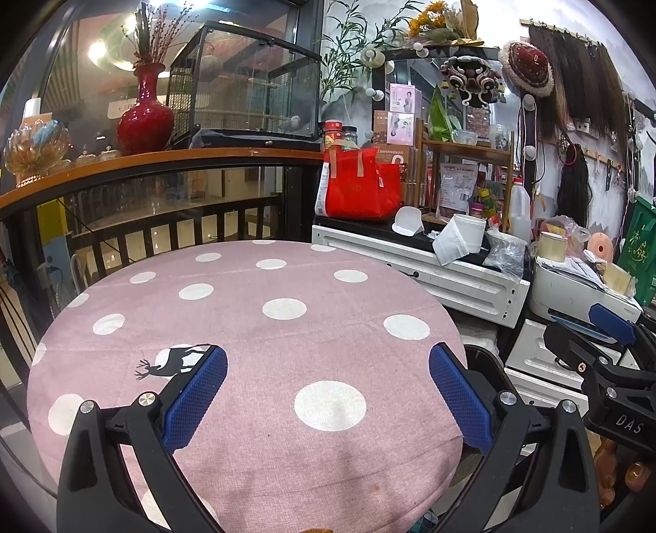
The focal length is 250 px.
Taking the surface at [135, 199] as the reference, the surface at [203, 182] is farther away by 264 mm.
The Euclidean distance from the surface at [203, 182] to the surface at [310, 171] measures 606 mm.
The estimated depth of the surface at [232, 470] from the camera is 149 mm.
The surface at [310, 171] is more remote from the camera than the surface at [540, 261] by 863 mm.
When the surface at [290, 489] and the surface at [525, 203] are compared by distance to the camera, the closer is the surface at [290, 489].
